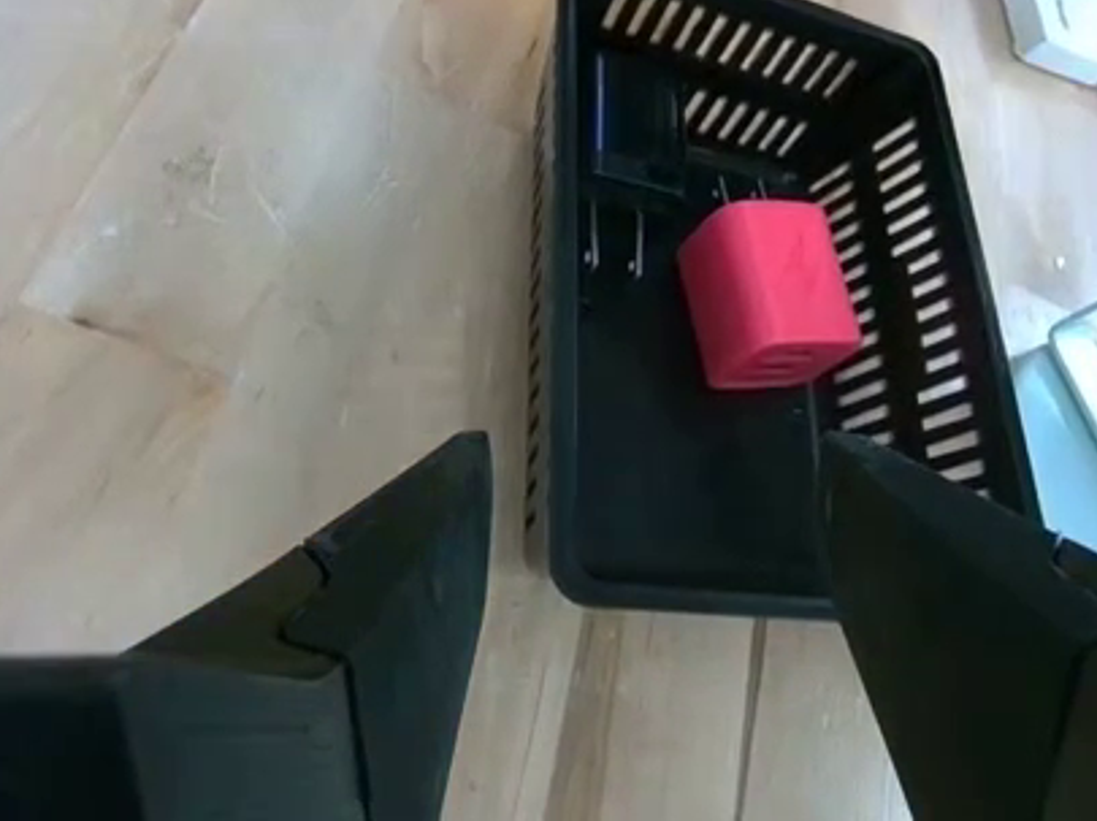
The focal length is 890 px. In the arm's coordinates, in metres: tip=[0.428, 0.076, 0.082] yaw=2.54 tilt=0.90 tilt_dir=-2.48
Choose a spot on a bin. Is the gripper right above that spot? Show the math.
Bin: at (621, 497)
Where the gripper would land: (567, 557)
Offset right in the picture ≈ 0.031 m
Offset up in the picture ≈ 0.029 m
Picture right, in the arm's axes = (cos(yaw), sin(yaw)) = (cos(2.54), sin(2.54)) = (-0.824, 0.566)
Picture up, in the arm's axes = (-sin(yaw), cos(yaw)) = (-0.566, -0.824)
Move = offset right · picture right + offset up · picture up = 0.031 · (-0.824, 0.566) + 0.029 · (-0.566, -0.824) = (-0.042, -0.006) m
New position = tip + move = (0.428, 0.076) + (-0.042, -0.006) = (0.386, 0.070) m
Length of the move = √((-0.042)² + (-0.006)²) = 0.042 m
Lined up (within 0.02 m)? 0.042 ≥ 0.02, so no
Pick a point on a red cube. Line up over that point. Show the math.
Red cube: at (762, 293)
Where the gripper would land: (567, 557)
Offset right in the picture ≈ 0.056 m
Offset up in the picture ≈ 0.072 m
Picture right, in the arm's axes = (cos(yaw), sin(yaw)) = (cos(2.54), sin(2.54)) = (-0.824, 0.566)
Picture up, in the arm's axes = (-sin(yaw), cos(yaw)) = (-0.566, -0.824)
Move = offset right · picture right + offset up · picture up = 0.056 · (-0.824, 0.566) + 0.072 · (-0.566, -0.824) = (-0.087, -0.028) m
New position = tip + move = (0.428, 0.076) + (-0.087, -0.028) = (0.341, 0.048) m
Length of the move = √((-0.087)² + (-0.028)²) = 0.091 m
Lined up already (within 0.02 m)? 0.091 ≥ 0.02, so no
